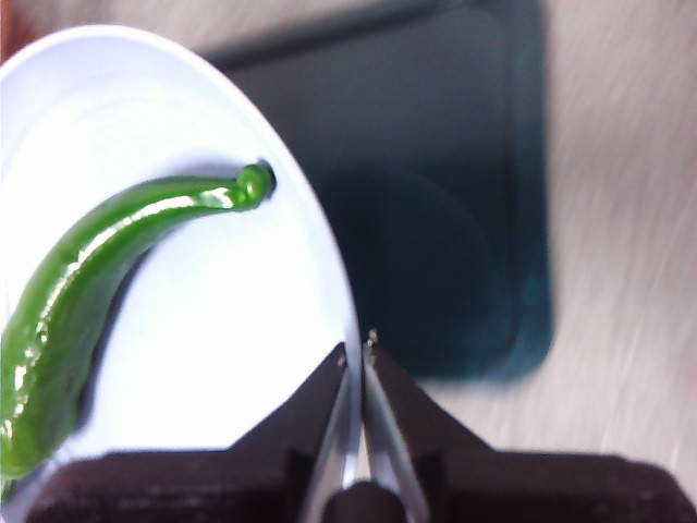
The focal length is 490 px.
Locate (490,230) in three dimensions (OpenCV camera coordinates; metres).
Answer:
(0.053, -0.012, 0.196)

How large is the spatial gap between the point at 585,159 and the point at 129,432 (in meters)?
0.194

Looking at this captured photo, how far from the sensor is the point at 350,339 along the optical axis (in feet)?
0.392

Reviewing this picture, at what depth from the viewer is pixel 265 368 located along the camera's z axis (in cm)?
15.2

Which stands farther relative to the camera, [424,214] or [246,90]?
[246,90]

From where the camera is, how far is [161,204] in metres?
0.149

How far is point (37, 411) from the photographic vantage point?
0.165m

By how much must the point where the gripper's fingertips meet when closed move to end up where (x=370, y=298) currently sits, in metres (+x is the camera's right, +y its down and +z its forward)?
(0.005, -0.013, 0.093)

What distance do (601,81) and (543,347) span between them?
101 millimetres

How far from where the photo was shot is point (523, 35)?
0.193 metres

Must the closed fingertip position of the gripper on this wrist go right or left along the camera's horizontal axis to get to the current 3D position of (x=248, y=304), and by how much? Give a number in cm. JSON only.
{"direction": "left", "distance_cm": 3.5}

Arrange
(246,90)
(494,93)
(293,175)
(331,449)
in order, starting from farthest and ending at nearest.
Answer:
(246,90) > (494,93) > (293,175) > (331,449)

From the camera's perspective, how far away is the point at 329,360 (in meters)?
0.116

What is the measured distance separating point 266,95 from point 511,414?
0.184 meters

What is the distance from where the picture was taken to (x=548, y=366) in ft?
0.617

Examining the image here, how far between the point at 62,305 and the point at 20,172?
5.3cm

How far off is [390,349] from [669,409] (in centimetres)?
10.3

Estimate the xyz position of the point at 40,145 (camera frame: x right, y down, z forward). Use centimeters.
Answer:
(-10.8, -3.9, 16.9)

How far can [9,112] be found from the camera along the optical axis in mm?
161

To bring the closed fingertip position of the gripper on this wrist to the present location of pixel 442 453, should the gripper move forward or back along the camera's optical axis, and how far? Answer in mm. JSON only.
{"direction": "back", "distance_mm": 63}

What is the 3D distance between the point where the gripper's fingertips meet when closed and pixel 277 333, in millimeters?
37

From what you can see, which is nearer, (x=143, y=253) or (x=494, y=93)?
(x=143, y=253)

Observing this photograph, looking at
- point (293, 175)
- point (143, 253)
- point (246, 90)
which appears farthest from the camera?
point (246, 90)

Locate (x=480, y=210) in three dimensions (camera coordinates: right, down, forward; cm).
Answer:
(5.0, -2.0, 19.8)

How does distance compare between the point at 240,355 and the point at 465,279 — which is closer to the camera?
the point at 240,355

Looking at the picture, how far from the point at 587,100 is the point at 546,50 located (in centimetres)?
2.5

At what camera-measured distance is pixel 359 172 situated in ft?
0.723
